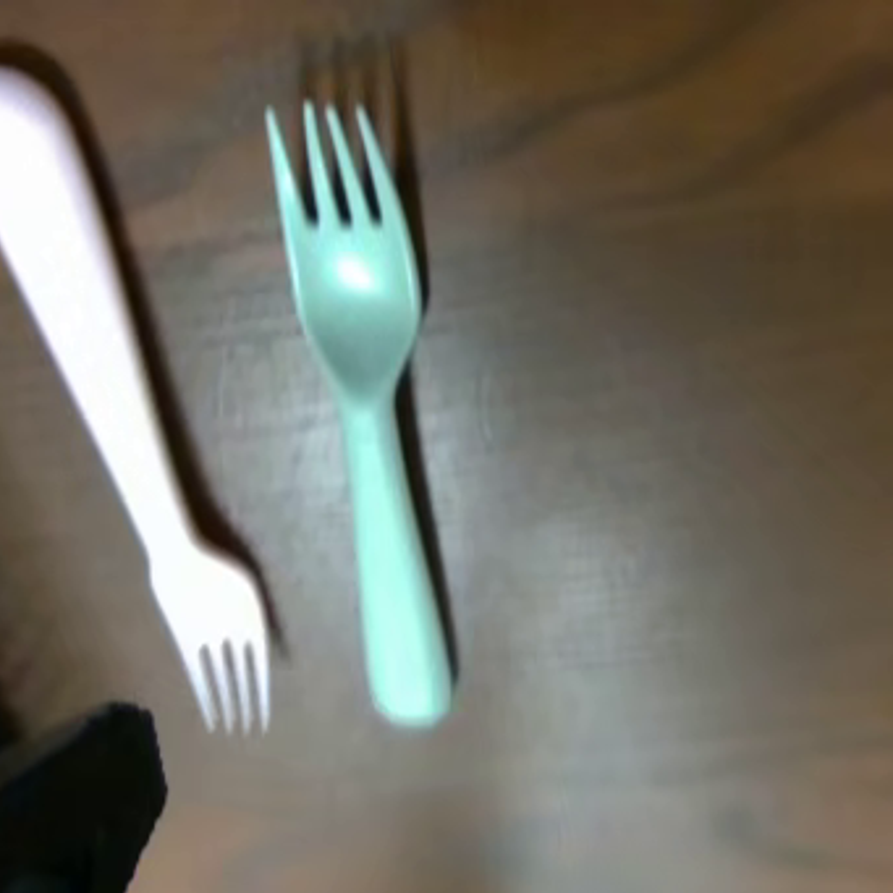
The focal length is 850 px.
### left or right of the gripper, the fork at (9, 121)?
left

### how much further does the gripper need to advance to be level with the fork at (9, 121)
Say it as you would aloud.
nine centimetres

